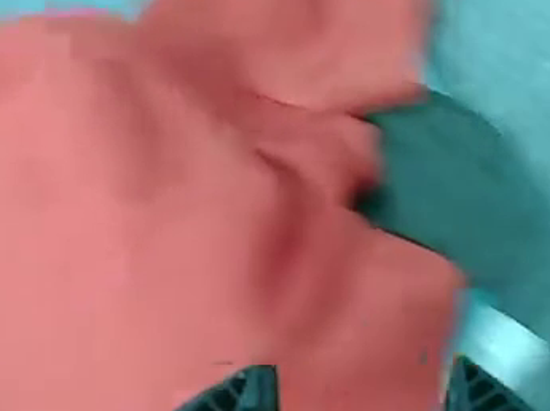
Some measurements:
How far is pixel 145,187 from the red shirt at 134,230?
0.014m
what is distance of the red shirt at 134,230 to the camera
0.188m
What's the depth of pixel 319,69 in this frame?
0.281m
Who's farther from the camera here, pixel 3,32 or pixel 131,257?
pixel 3,32
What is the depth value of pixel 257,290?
0.176m
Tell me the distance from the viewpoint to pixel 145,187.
0.196m
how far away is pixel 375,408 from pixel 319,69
0.133m
